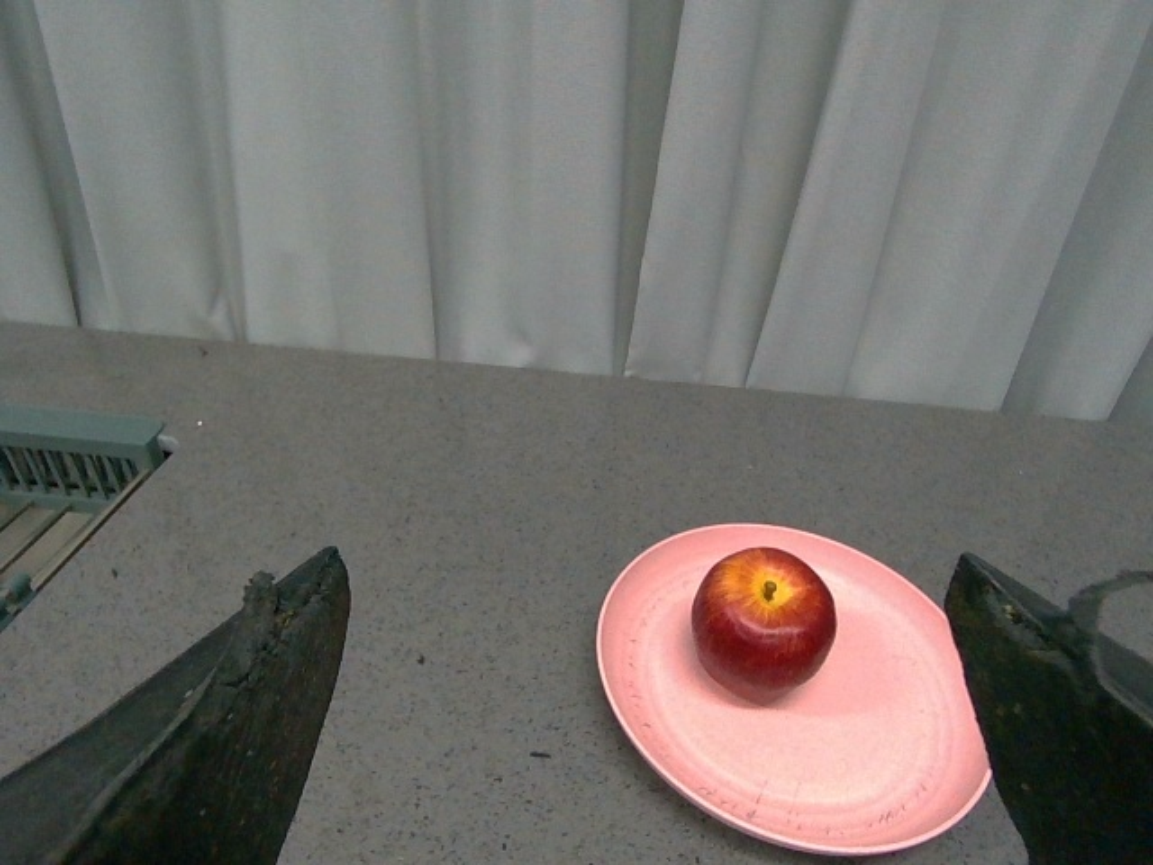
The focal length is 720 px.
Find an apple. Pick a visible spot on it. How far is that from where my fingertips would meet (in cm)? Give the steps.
Where the fingertips would meet: pixel (648, 573), depth ≈ 10.2 cm
Apple: pixel (761, 622), depth ≈ 38.5 cm
Ahead = object depth − fingertip depth = 38.5 − 10.2 = 28.3 cm
Right of the fingertips ≈ 8.9 cm
Down from the fingertips ≈ 7.8 cm
Distance = √(ahead² + right² + down²) = √(28.3² + 8.9² + 7.8²) = 30.7 cm
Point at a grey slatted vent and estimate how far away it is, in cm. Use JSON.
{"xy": [63, 469], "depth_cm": 63.6}
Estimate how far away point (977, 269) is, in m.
0.671
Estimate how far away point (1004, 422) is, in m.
0.736
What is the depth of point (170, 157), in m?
0.685
